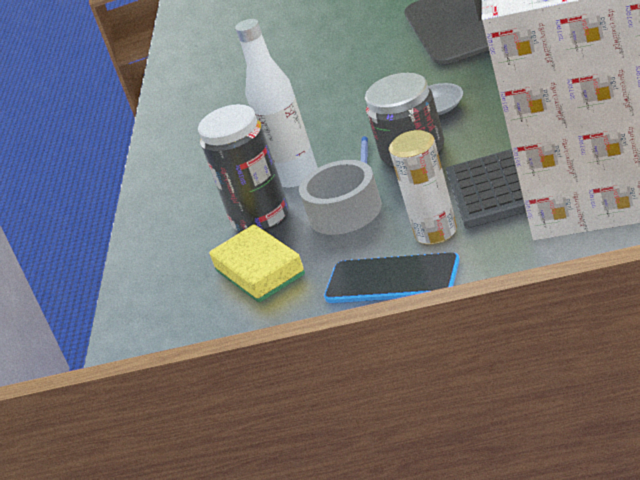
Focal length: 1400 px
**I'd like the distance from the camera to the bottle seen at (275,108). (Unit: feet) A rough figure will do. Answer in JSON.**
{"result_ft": 6}

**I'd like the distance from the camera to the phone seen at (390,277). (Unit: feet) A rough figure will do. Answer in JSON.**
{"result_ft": 5}

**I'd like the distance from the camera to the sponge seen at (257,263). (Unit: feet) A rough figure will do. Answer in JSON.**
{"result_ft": 6}

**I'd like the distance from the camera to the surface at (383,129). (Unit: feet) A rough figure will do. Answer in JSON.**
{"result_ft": 6}

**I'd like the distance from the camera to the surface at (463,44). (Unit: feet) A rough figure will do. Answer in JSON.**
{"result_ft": 7}

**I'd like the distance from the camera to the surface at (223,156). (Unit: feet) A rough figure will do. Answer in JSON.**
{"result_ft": 6}

